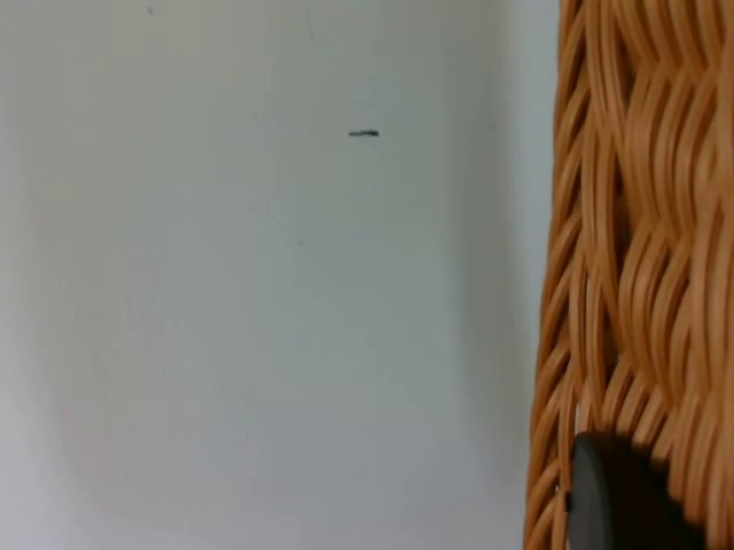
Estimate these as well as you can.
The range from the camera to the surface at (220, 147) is 30 centimeters.
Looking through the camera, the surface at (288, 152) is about 31 centimeters away.
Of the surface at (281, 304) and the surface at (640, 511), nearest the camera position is the surface at (640, 511).
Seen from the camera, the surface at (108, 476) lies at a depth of 29 centimeters.
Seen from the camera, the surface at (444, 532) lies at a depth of 35 centimeters.
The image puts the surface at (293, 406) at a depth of 32 centimeters.
